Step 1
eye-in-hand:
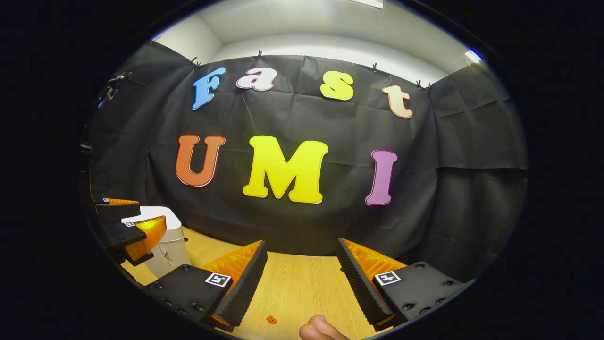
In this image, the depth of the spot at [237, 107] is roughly 688 mm.
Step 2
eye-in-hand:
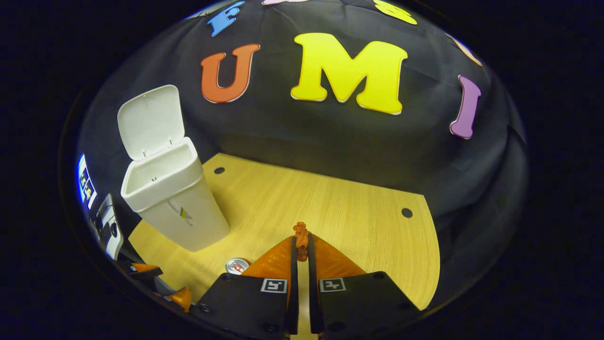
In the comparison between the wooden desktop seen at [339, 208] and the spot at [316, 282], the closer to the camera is the spot at [316, 282].
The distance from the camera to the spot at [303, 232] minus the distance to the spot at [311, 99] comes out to -293 mm.
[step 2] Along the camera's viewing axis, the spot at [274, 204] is 507 mm out.
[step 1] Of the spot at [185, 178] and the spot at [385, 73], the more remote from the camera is the spot at [385, 73].
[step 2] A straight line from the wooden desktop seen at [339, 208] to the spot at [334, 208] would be 22 mm long.
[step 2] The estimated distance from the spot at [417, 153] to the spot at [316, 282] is 576 mm.
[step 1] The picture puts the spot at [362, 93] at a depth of 750 mm.
